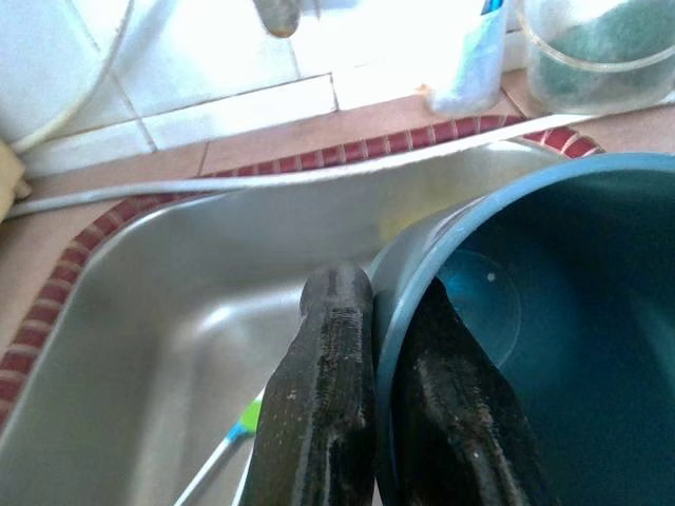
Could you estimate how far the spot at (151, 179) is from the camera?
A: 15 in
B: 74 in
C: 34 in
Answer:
A
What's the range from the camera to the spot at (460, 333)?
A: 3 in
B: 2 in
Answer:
A
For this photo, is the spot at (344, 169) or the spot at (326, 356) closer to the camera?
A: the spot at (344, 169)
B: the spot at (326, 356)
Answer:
B
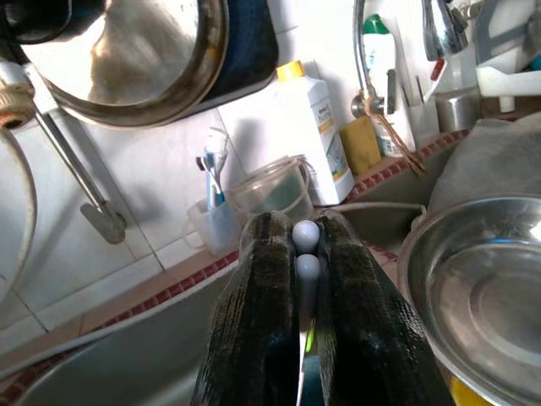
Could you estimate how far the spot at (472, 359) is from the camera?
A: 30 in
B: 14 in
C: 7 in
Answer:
C
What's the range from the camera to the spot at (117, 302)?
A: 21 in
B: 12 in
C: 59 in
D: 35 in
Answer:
A
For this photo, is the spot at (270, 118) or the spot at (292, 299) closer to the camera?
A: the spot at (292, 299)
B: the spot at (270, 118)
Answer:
A
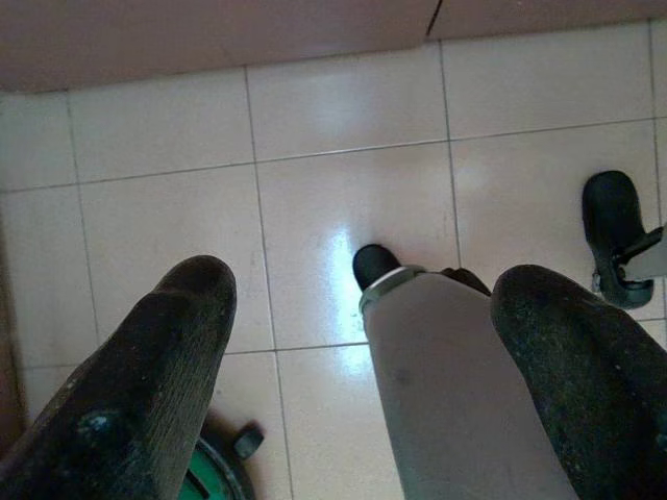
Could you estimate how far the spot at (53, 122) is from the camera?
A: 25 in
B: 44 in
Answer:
A
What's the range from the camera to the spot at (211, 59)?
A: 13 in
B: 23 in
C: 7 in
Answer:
B
